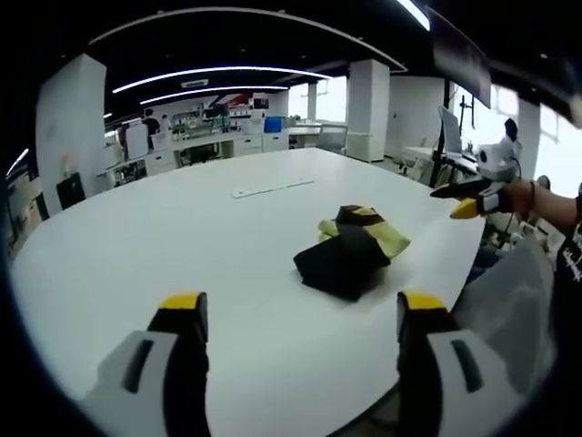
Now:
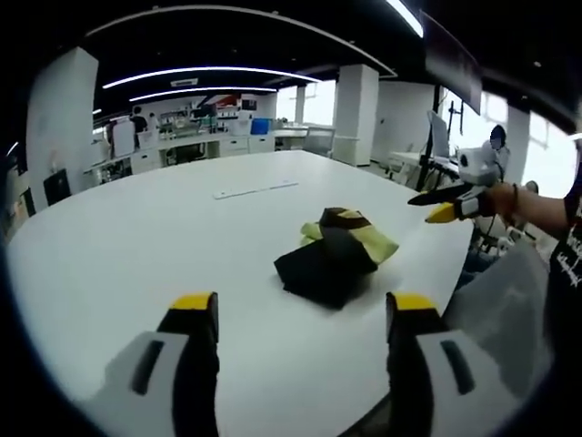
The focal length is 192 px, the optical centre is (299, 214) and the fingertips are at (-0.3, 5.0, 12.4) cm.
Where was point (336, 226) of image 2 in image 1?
[352, 223]
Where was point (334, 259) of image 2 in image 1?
[349, 255]
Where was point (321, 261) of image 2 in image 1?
[337, 257]
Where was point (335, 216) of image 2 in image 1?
[350, 213]
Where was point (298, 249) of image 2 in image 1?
[316, 245]
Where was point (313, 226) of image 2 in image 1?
[329, 223]
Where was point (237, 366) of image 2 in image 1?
[248, 360]
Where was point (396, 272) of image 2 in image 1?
[409, 266]
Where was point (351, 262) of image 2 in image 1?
[365, 257]
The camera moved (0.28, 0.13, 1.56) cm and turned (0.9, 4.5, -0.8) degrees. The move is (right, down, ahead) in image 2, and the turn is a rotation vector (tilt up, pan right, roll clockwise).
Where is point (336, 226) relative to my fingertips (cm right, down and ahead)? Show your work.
Match in image 1: (352, 223)
Lens distortion: small
Without the rotation = (352, 223) rotated by (-0.9, -4.5, 0.8) degrees = (336, 226)
Shift in x = 336 − 336 = 0 px, too small to triangulate
Depth by eye ≈ 29.3 cm
Right of the camera ≈ 5.8 cm
Down from the camera ≈ 1.8 cm
Offset = (right, down, depth) − fingertips = (5.8, 1.8, 29.3) − (-0.3, 5.0, 12.4) = (6.1, -3.2, 16.9) cm
Would closing now pinch that exact spot? no
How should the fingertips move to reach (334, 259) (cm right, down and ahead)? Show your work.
Match in image 1: (349, 255)
Lens distortion: small
Without the rotation = (349, 255) rotated by (-0.9, -4.5, 0.8) degrees = (333, 258)
Shift in x = 333 − 334 = -1 px, too small to triangulate
Depth by eye ≈ 25.3 cm
Right of the camera ≈ 4.7 cm
Down from the camera ≈ 6.1 cm
Offset = (right, down, depth) − fingertips = (4.7, 6.1, 25.3) − (-0.3, 5.0, 12.4) = (5.0, 1.1, 12.9) cm
Would closing now pinch that exact spot? no
